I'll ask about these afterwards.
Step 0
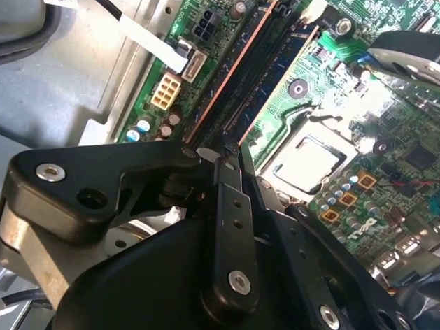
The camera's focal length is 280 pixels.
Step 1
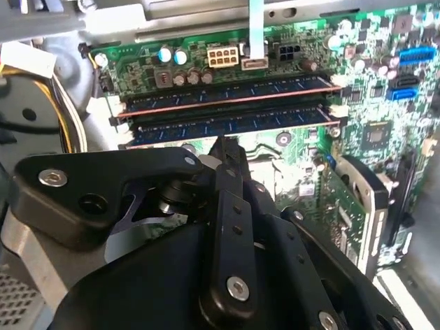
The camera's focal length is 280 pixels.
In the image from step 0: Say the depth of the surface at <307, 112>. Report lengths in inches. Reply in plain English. I'd say 6.8 inches.
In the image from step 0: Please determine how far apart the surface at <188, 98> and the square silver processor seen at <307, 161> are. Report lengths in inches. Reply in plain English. Around 3.5 inches.
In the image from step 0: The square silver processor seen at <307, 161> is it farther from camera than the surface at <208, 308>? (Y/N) Y
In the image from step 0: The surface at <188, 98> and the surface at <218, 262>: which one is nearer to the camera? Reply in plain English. I'd say the surface at <218, 262>.
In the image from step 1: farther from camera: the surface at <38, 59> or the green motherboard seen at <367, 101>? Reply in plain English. The more distant is the green motherboard seen at <367, 101>.
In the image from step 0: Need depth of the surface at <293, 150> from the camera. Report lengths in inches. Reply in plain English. About 7.2 inches.
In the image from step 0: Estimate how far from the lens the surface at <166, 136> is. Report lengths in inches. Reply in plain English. Somewhere near 6.6 inches.
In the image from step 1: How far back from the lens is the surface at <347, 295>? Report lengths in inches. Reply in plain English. It's roughly 3.4 inches from the lens.
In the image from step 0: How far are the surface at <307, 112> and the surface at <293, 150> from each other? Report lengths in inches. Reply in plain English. I get 1.0 inches.
